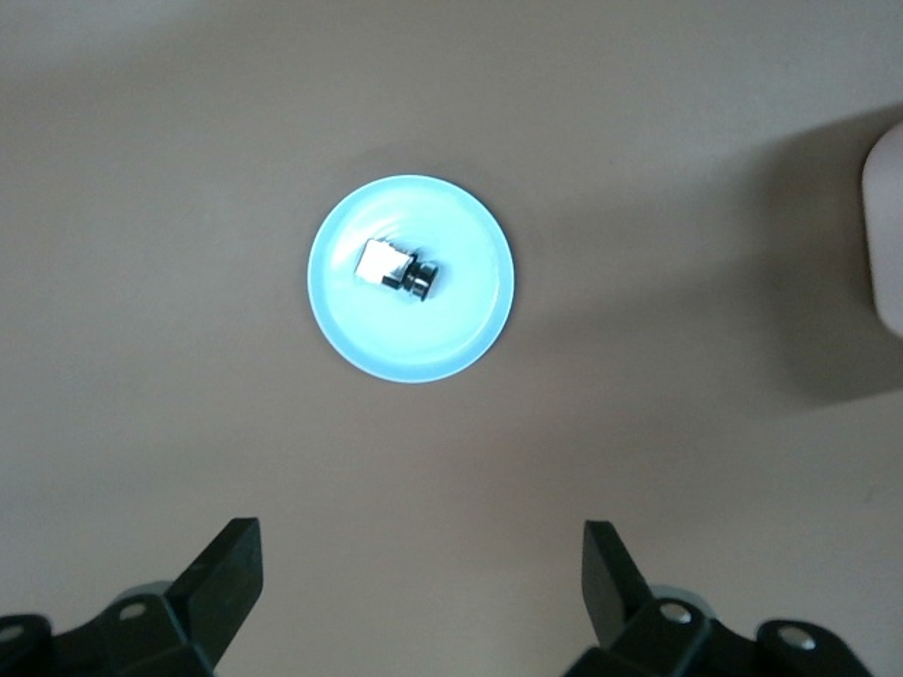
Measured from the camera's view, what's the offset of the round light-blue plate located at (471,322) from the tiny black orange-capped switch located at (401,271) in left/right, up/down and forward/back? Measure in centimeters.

6.4 cm right, 4.5 cm down, 1.9 cm forward

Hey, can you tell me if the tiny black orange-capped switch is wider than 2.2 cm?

yes

